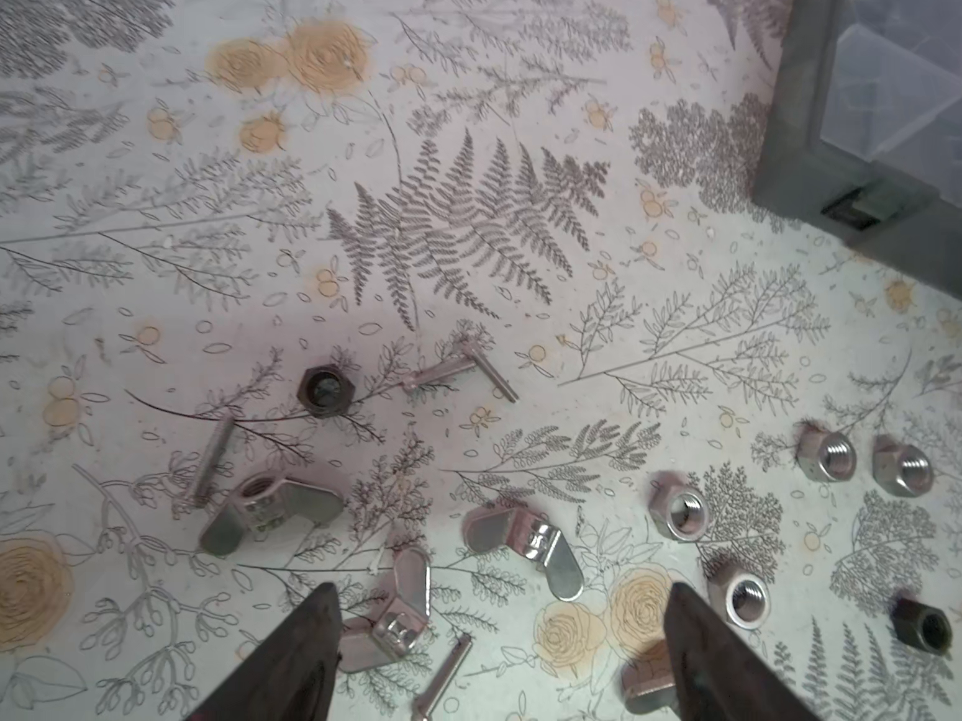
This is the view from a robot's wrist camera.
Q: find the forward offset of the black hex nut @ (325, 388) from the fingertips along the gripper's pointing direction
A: 103 millimeters
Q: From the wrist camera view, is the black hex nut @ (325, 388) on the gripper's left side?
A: Yep
